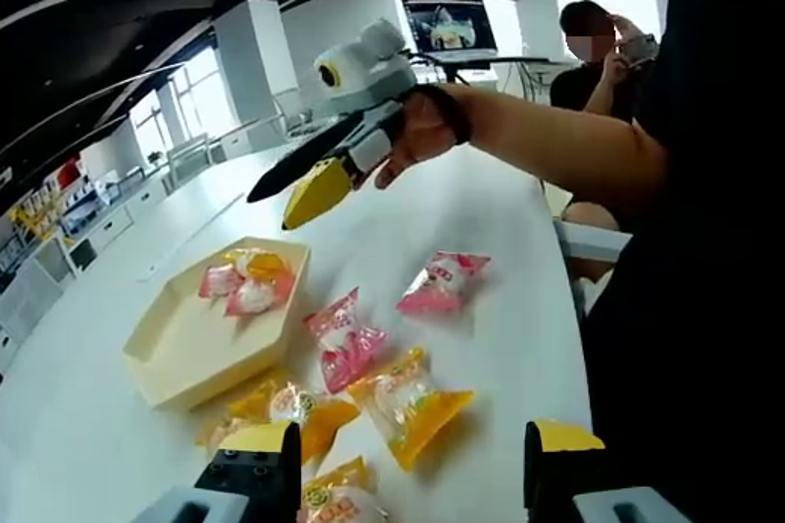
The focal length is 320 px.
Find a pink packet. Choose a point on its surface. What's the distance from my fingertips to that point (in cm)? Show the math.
Where the fingertips would meet: at (406, 395), depth ≈ 12.4 cm
Pink packet: at (437, 290), depth ≈ 21.8 cm
Ahead = object depth - fingertip depth = 21.8 - 12.4 = 9.4 cm
Right of the fingertips ≈ 2.0 cm
Down from the fingertips ≈ -3.7 cm
Distance = √(ahead² + right² + down²) = √(9.4² + 2.0² + (-3.7)²) = 10.3 cm
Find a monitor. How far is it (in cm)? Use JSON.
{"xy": [451, 26], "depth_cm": 83.7}
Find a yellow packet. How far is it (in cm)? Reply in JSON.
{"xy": [400, 396], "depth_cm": 15.6}
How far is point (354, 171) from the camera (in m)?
0.213
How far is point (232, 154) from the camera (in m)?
2.495
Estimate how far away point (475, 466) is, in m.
0.136
